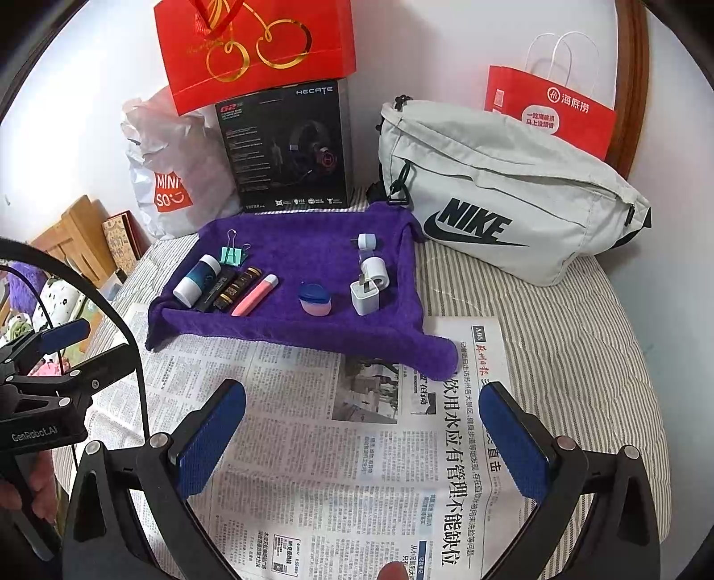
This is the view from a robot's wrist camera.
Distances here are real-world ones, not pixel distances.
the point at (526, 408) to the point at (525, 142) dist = 0.326 m
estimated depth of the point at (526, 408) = 0.225 m
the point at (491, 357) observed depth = 0.261 m
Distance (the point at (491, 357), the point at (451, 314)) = 0.072 m
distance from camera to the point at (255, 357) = 0.282 m
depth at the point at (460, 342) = 0.278 m
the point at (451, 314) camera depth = 0.309 m
